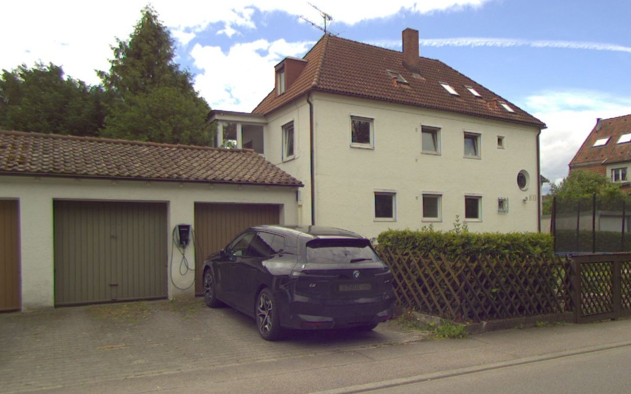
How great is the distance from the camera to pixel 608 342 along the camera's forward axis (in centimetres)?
707

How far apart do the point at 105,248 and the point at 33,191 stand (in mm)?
1726

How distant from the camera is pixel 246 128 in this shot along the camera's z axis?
2403 cm

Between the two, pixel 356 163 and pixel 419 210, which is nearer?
pixel 356 163

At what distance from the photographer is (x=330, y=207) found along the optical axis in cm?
1830

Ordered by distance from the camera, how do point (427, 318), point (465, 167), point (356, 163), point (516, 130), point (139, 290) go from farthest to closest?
point (516, 130) → point (465, 167) → point (356, 163) → point (139, 290) → point (427, 318)

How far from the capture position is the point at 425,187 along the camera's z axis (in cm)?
2069

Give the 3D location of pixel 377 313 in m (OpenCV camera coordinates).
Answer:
(0.92, 1.66, 6.93)

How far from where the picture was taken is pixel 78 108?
18.8 meters

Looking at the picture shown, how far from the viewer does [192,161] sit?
1212cm

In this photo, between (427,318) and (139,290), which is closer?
(427,318)

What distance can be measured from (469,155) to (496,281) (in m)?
15.0

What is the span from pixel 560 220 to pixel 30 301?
25.3 m

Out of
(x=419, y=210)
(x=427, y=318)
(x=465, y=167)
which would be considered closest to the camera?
(x=427, y=318)

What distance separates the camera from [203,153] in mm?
13279

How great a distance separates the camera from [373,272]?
7.03 m

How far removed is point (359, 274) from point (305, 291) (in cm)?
89

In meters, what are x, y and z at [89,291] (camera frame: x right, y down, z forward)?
(-4.74, 1.90, 9.92)

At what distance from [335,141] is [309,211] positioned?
111 inches

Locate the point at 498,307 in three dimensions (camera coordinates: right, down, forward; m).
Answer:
(3.21, 1.86, 8.20)

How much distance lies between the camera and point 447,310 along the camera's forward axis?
308 inches

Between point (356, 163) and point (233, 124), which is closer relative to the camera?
point (356, 163)

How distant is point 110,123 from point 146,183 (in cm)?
850
